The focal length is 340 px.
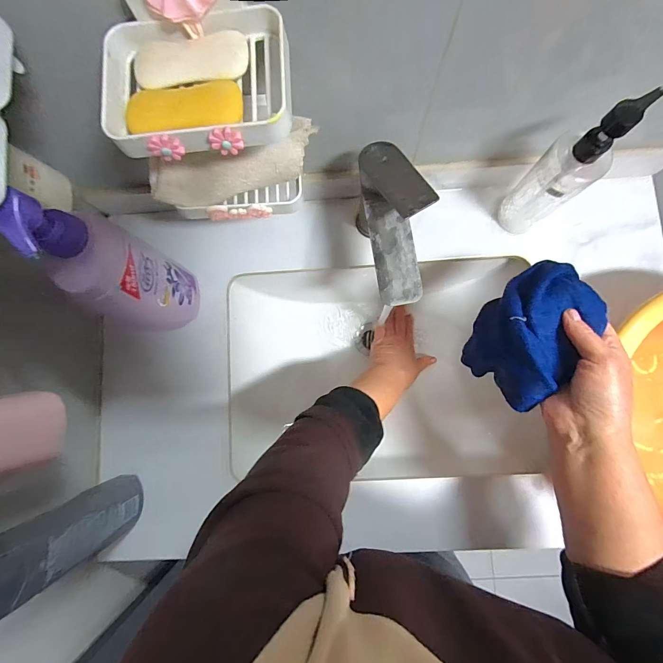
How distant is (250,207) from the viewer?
32.9 cm

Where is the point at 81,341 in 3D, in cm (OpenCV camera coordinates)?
(-33.8, 1.4, 45.7)

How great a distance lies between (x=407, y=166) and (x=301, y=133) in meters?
0.110

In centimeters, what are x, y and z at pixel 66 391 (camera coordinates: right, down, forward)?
(-34.1, 7.8, 43.5)

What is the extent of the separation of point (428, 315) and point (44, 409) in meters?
0.527

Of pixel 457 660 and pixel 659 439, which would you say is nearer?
pixel 457 660

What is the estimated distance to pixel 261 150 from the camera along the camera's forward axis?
309 mm

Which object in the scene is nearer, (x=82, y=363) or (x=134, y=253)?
(x=134, y=253)

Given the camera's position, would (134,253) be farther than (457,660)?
Yes

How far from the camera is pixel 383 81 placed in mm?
408

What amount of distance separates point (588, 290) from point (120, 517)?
0.574m

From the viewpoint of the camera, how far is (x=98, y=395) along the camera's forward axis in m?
0.479

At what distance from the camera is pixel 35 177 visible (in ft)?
0.992

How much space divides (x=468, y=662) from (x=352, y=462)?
0.185m

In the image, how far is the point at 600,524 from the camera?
27.8 cm

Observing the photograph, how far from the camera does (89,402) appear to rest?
0.465m

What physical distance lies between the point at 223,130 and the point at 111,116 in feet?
0.297

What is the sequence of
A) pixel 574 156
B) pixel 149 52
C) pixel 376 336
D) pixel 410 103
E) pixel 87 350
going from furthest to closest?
pixel 376 336
pixel 87 350
pixel 410 103
pixel 574 156
pixel 149 52

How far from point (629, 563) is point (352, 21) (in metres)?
0.574

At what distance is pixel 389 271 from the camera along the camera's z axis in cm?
36.2

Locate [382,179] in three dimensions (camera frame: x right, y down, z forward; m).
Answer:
(0.052, -0.154, 0.342)

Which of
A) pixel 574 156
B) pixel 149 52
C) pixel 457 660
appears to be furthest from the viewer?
pixel 574 156

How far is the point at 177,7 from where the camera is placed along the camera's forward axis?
0.223 m
